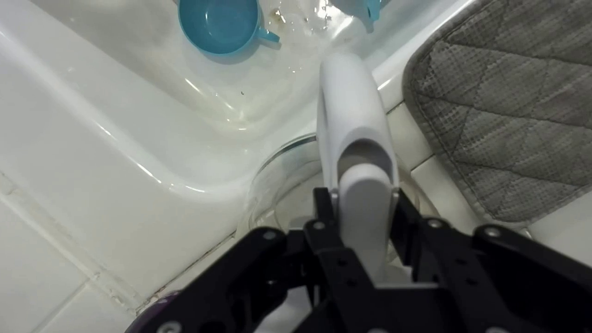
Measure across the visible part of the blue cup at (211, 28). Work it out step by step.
Actual span ~ 9.8 cm
Endpoints: (181, 28), (262, 28)
Apparent span = 262 - 181 = 81 px
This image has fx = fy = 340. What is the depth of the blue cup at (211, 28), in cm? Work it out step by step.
Depth = focal length * actual span / apparent span = 340 * 9.8 / 81 = 41.1 cm
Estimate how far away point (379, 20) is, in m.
0.43
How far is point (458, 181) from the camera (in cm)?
30.2
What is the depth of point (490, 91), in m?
0.28
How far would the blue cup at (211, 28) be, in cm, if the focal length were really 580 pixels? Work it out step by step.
Depth = focal length * actual span / apparent span = 580 * 9.8 / 81 = 70.2 cm
